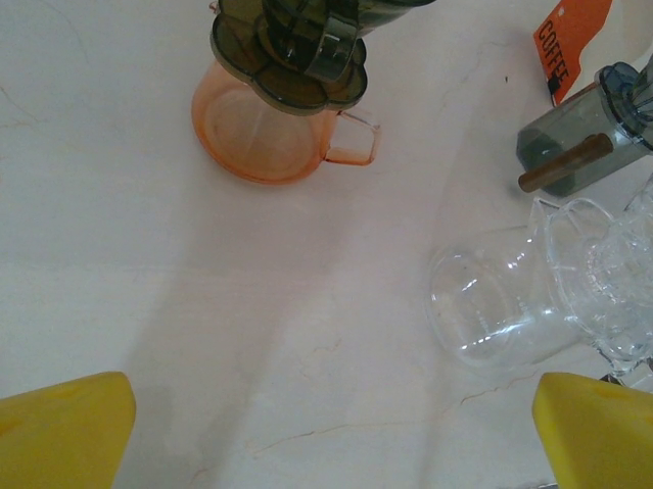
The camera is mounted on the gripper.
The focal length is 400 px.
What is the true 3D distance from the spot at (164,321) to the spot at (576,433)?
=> Close to 0.215 m.
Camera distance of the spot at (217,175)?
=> Approximately 0.283 m.
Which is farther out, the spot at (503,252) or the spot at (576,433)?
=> The spot at (503,252) is farther.
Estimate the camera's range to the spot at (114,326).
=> Somewhere near 0.226 m.
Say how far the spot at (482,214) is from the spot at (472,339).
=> roughly 0.121 m
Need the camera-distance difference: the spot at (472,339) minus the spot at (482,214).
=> Just about -0.055 m.
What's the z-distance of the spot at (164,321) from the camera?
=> Depth: 0.237 m.
